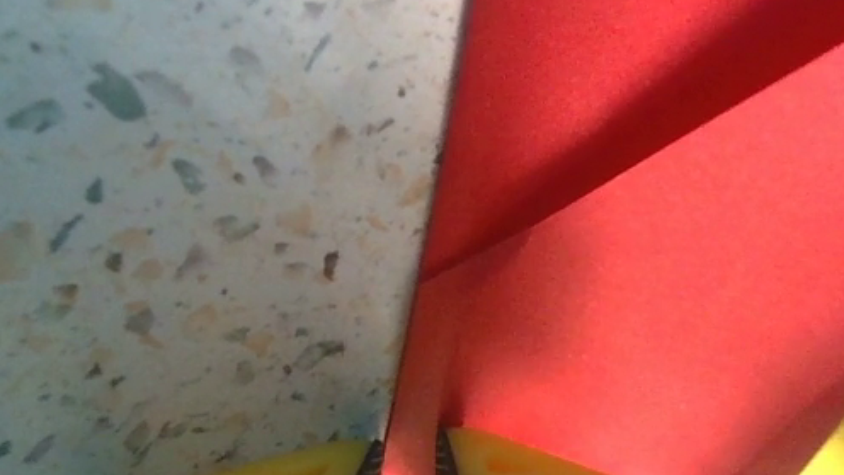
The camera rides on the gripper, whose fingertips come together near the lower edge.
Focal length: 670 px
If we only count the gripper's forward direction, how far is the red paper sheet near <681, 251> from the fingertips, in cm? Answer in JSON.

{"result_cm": 1.6}

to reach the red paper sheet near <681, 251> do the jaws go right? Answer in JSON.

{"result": true}

